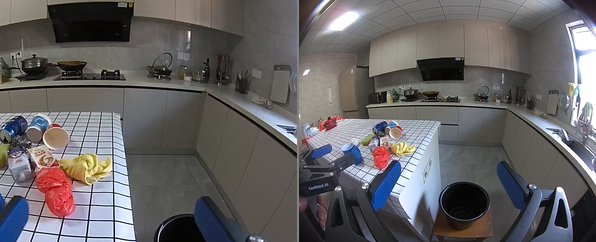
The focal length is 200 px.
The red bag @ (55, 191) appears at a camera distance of 0.30 meters.
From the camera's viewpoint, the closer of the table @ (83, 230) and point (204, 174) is the table @ (83, 230).
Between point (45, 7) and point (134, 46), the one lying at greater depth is point (134, 46).
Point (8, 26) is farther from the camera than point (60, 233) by 1.41 meters.
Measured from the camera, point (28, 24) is 1.89 meters away.
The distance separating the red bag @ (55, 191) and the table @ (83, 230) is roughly 0.08 meters.
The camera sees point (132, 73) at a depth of 2.34 meters.
